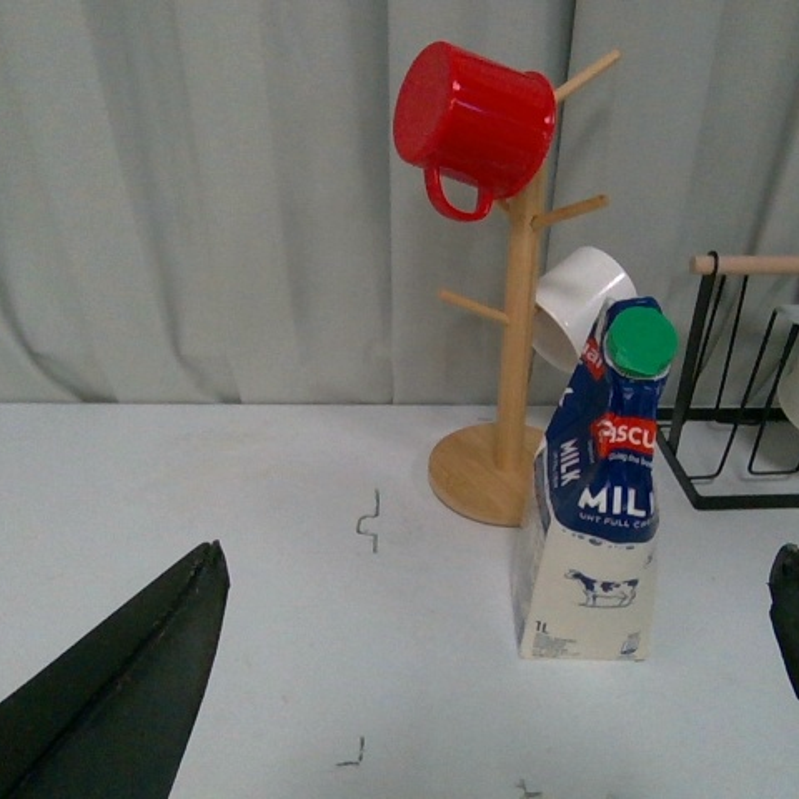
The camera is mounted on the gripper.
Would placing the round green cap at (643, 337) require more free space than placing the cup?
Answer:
No.
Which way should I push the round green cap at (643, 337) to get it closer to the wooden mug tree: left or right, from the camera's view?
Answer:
Left.
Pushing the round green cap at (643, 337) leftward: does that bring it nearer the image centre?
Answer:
Yes.
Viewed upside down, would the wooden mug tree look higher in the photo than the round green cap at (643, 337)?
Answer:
Yes.
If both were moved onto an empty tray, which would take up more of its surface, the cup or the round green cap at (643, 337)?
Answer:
The cup.
